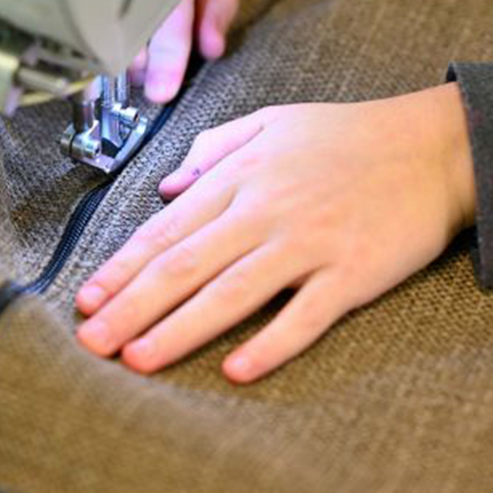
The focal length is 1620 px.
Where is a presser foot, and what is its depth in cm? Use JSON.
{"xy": [104, 126], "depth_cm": 70.2}
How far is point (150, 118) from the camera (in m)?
0.750
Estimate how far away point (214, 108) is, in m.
0.748
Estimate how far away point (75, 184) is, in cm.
71.2
